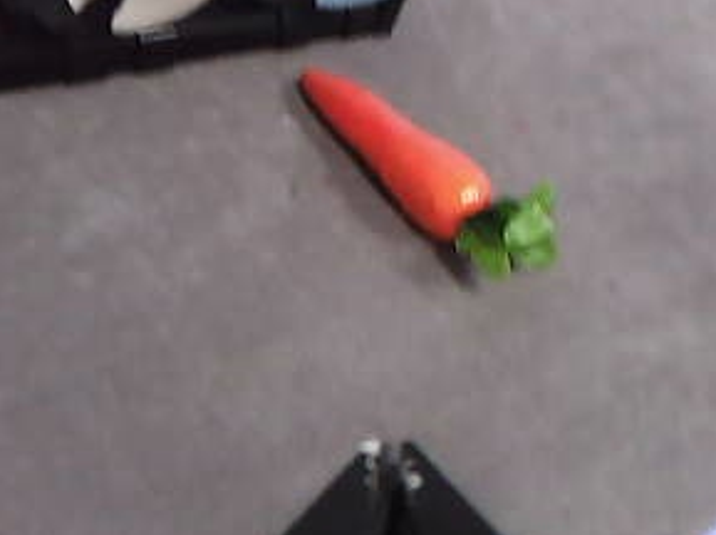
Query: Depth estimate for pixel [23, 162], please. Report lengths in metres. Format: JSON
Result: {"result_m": 0.524}
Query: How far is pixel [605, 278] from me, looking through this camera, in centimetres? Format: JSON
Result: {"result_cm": 61.3}
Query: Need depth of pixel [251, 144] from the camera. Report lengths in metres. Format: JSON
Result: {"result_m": 0.589}
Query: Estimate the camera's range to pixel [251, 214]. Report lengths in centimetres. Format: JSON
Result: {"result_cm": 55.0}
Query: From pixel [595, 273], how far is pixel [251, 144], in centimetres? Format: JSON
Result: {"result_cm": 20.0}
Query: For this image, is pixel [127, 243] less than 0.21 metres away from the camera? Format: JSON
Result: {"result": false}
